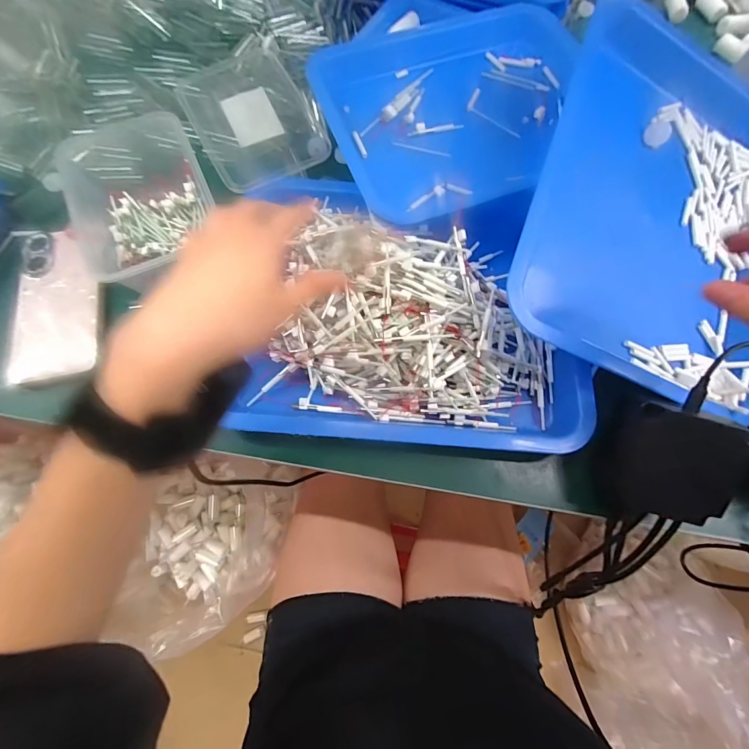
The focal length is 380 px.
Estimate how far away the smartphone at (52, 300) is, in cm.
36.5
